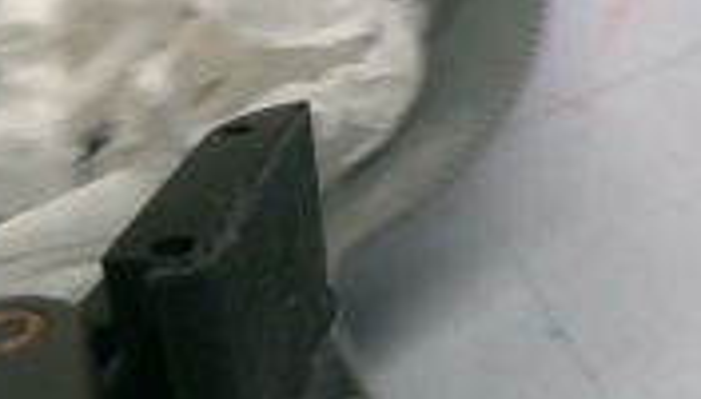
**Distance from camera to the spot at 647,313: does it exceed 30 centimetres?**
No.

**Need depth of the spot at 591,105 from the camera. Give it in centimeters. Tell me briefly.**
It's 18.1 centimetres away.

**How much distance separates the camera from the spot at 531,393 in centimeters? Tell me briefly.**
15.1 centimetres.

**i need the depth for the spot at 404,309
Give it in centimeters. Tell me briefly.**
Around 15.8 centimetres.

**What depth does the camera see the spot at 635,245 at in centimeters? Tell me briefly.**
Close to 16.5 centimetres.

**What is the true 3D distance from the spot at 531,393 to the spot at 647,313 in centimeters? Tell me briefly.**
Just about 2.9 centimetres.

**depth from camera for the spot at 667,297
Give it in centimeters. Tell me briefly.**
That's 16.0 centimetres.

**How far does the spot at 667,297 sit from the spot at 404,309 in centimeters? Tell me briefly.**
About 5.1 centimetres.

